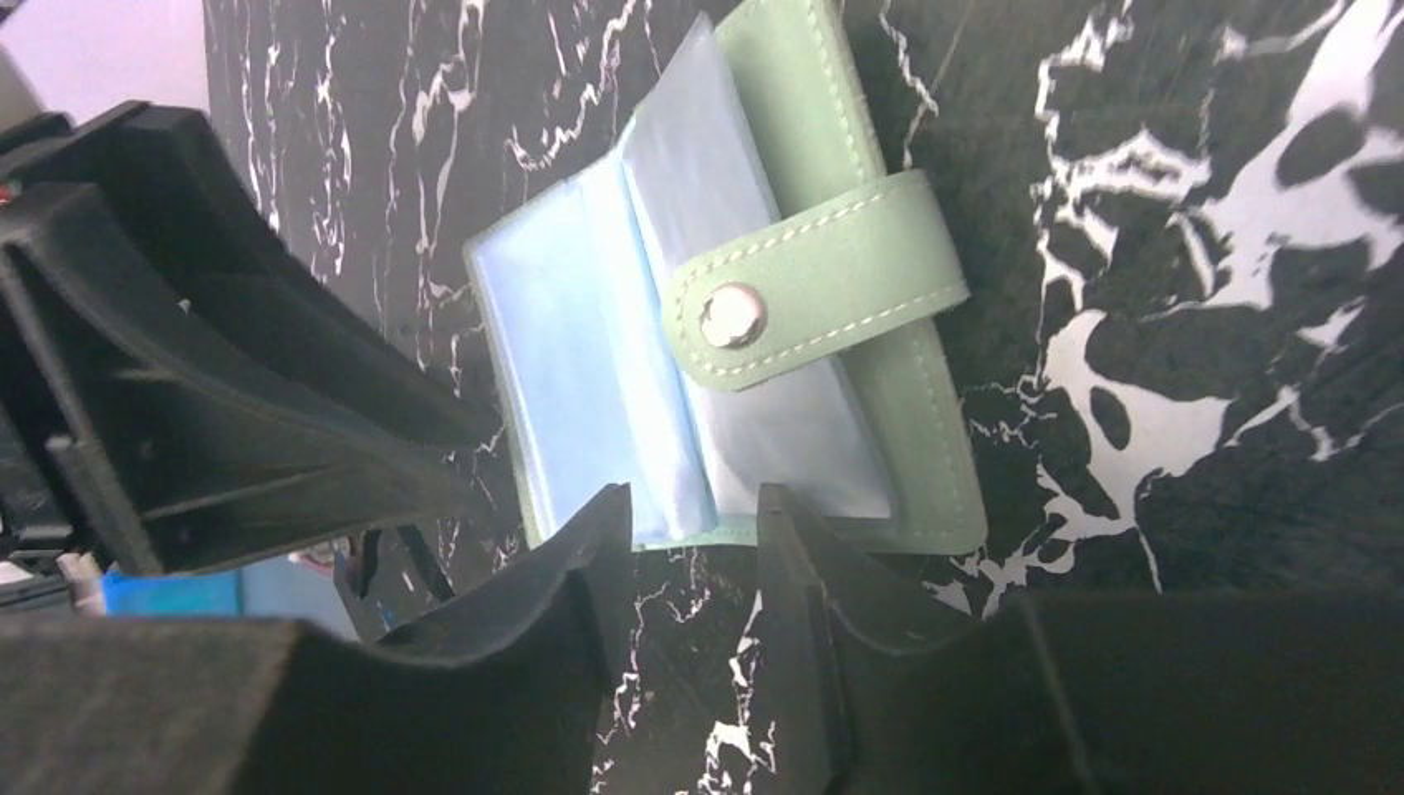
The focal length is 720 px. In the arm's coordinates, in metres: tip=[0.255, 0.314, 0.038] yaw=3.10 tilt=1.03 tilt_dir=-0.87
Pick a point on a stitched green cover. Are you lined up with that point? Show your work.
Stitched green cover: pixel (926, 448)
Where the gripper would land, going straight down: (777, 473)
Error right in the picture ≈ 0.041 m
Error up in the picture ≈ 0.014 m
Picture right, in the arm's axes = (cos(yaw), sin(yaw)) = (cos(3.10), sin(3.10)) = (-0.999, 0.042)
Picture up, in the arm's axes = (-sin(yaw), cos(yaw)) = (-0.042, -0.999)
Move = error right * picture right + error up * picture up = 0.041 * (-0.999, 0.042) + 0.014 * (-0.042, -0.999) = (-0.042, -0.012) m
Target = tip + move = (0.255, 0.314) + (-0.042, -0.012) = (0.213, 0.302) m
Distance to move = sqrt((-0.042)^2 + (-0.012)^2) = 0.044 m
Lined up (within 0.02 m)? 0.044 >= 0.02, so no
